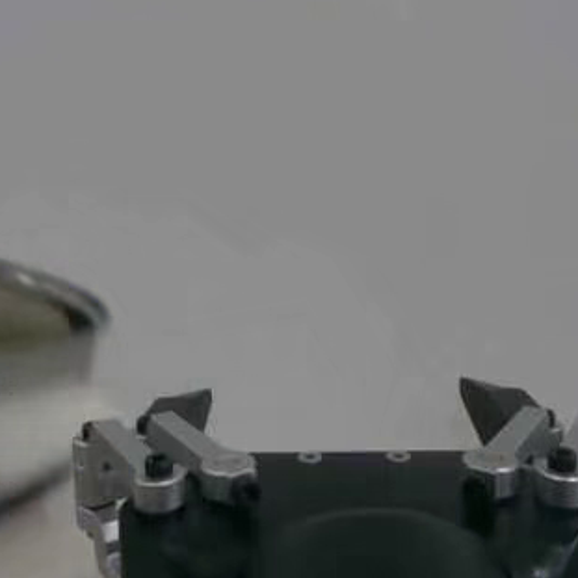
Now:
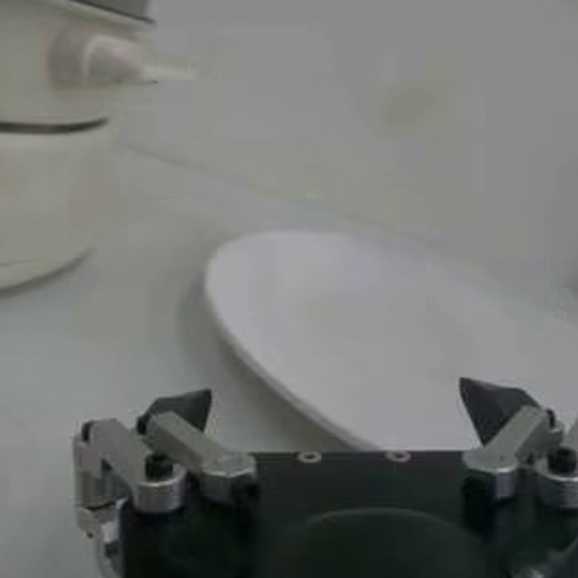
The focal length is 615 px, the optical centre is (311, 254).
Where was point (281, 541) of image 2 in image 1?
on the gripper
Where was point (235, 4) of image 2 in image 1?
[271, 324]
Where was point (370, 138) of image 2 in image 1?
hidden
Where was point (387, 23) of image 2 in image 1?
[438, 331]
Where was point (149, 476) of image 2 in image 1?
on the gripper
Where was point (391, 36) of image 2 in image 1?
[444, 345]
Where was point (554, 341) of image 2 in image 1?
out of view
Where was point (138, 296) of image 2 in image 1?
out of view
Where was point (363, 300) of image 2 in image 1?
out of view
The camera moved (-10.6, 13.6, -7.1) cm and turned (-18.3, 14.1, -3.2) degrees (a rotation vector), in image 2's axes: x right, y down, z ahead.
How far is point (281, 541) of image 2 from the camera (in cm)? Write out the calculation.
In image 1: it moves with the camera, so can't triangulate
Depth ≈ 12.9 cm
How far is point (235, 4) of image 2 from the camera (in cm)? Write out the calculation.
In image 1: (271, 324)
Lens distortion: small
Corrected for the turn = (271, 324) rotated by (18.3, -14.1, 3.2) degrees = (112, 116)
Disparity in x = 112 - 235 = -123 px
Pixels from centre = 112 - 311 = -199 px
Depth = (focal length × move right - pixels from centre × move ahead) / disparity = (615 × (-10.6) - (-199) × (-7.1)) / (-123) = (-6519 - 1412.9) / (-123) = -7931.9 / (-123) = 64.5 cm
